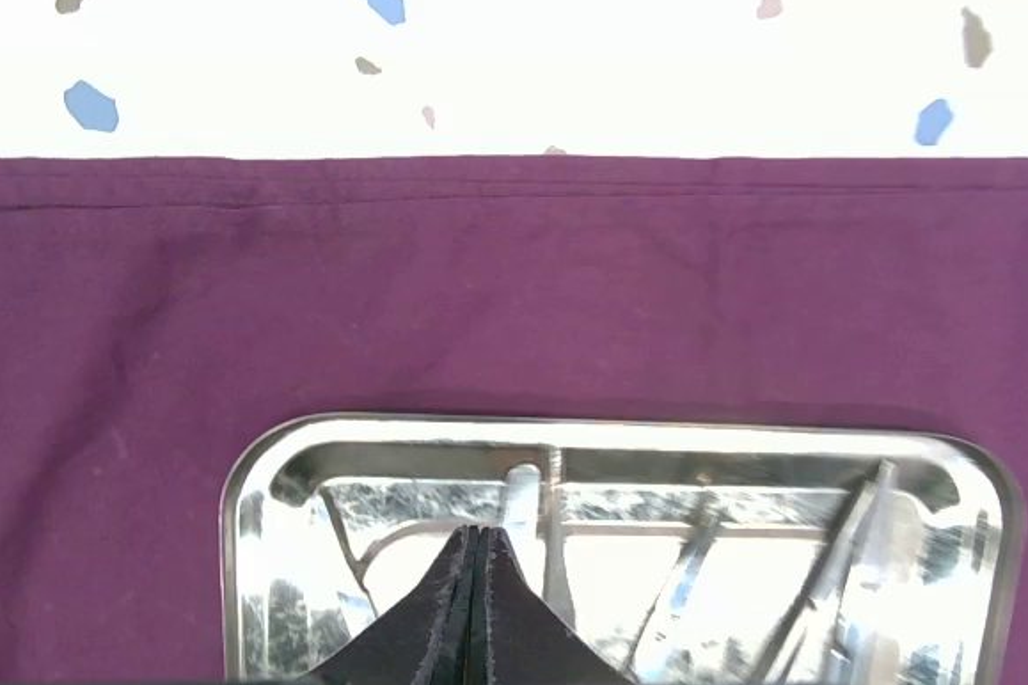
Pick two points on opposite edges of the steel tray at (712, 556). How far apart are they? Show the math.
Actual size: about 25.8 cm
Edges: (232, 477), (1000, 651)
Size in pixels = sqrt((1000 - 232)^2 + (651 - 477)^2) = 787 px
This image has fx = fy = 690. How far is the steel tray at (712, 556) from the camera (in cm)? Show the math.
Distance from the camera = focal length * actual size / size in pixels = 690 * 25.8 / 787 = 22.6 cm
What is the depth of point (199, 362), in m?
0.20
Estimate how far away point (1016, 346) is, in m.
0.22
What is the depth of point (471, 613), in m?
0.10
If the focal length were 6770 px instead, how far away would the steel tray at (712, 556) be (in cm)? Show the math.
Distance from the camera = focal length * actual size / size in pixels = 6770 * 25.8 / 787 = 221.9 cm
